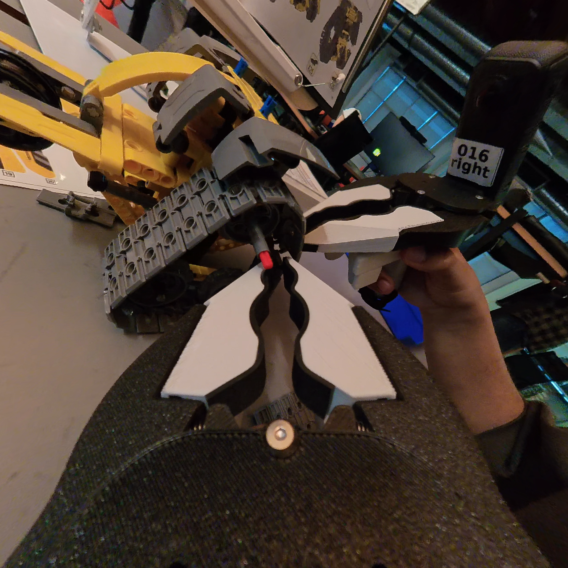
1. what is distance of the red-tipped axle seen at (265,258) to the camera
4.4 in
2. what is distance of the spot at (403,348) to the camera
3.1 in
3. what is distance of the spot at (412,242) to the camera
6.1 in
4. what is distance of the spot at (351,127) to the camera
71.9 in
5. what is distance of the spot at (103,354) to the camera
4.8 in
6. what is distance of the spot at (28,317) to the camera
4.4 in
